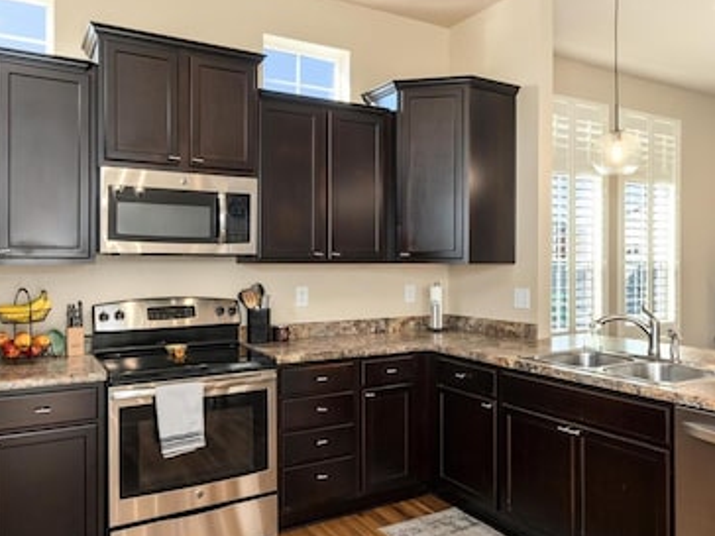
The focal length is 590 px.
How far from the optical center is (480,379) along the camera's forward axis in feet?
10.5

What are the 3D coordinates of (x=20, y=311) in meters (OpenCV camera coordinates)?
(-1.62, 0.21, 2.89)

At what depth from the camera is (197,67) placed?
3132 millimetres

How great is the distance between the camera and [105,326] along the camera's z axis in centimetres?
317

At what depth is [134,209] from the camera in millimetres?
2992

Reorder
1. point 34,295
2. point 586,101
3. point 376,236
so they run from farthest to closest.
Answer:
point 586,101, point 376,236, point 34,295

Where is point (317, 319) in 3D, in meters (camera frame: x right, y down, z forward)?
(-0.26, 0.34, 3.91)

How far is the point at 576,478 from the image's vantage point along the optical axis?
8.65 feet

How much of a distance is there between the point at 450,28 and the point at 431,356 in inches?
98.5

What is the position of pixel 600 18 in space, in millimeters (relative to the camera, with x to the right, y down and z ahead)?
(1743, -1788, 4203)

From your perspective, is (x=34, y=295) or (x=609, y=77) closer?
(x=34, y=295)

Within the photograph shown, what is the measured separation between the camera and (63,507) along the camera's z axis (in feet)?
8.41

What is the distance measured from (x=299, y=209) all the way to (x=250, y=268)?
488 millimetres

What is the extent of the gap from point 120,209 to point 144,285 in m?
0.54

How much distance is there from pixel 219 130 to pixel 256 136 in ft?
0.70

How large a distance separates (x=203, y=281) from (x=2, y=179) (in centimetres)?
116

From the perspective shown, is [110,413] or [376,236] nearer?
[110,413]

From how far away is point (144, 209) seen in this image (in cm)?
302

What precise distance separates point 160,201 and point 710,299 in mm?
5530

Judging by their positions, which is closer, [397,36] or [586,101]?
[397,36]

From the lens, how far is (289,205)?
3.51m

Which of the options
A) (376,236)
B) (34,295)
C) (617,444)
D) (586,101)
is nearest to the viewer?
(617,444)

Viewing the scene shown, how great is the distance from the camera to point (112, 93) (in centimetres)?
293
